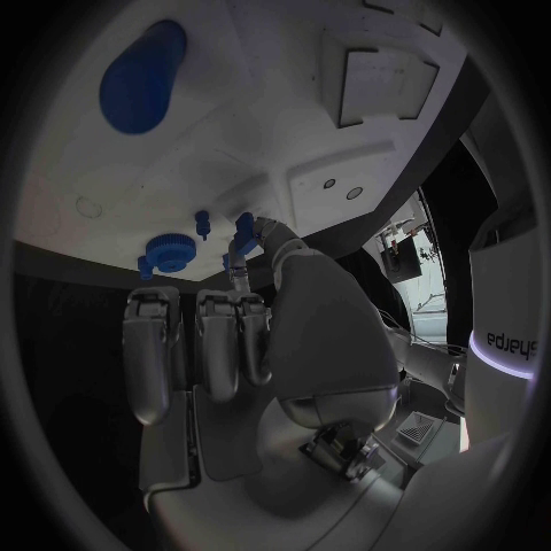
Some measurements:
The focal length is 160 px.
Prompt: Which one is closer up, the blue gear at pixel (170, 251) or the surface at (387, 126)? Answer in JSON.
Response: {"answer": "surface at (387, 126)"}

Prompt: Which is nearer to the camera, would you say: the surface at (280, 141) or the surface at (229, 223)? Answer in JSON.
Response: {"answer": "surface at (280, 141)"}

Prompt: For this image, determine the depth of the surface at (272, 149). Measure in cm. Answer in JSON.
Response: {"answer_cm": 9.7}

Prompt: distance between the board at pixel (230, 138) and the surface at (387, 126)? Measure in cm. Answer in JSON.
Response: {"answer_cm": 12.8}

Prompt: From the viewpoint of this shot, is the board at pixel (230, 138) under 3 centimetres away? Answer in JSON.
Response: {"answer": false}

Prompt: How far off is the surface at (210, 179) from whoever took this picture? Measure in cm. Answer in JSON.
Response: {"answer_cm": 10.3}

